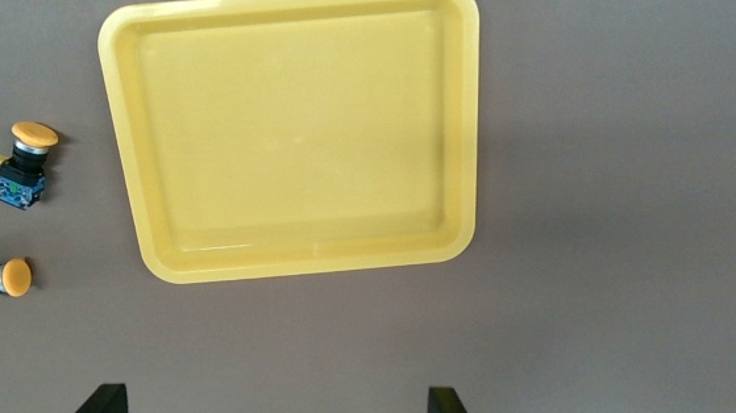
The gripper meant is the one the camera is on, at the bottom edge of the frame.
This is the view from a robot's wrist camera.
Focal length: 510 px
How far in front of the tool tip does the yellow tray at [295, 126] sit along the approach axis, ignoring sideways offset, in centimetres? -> 34.5 cm
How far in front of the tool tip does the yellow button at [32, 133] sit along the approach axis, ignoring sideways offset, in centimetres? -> 32.1 cm
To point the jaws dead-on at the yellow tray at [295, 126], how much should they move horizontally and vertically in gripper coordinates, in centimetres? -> 0.8 cm left and 10.5 cm up
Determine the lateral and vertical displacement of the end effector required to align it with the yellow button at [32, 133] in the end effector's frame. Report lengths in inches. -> 9.9 in left and 3.9 in up
